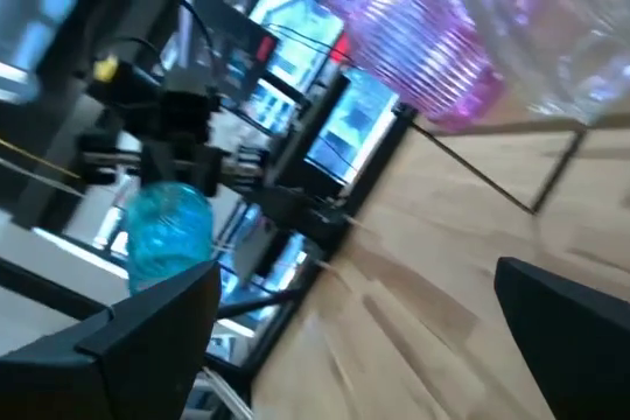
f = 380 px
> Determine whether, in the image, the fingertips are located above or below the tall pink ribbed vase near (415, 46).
below
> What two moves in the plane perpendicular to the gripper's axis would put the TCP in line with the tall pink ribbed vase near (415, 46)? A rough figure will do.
right by 0.05 m / up by 0.07 m
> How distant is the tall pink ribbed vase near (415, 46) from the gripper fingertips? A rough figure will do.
0.19 m
